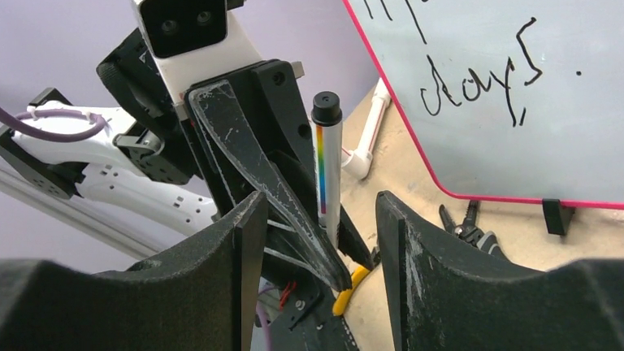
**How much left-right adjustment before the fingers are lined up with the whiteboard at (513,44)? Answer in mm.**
right: 137mm

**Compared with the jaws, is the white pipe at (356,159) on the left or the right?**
right

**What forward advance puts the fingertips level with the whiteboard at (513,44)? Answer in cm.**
14.9cm

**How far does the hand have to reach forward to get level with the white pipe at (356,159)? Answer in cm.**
30.9cm

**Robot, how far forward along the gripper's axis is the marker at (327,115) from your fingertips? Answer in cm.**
0.6cm

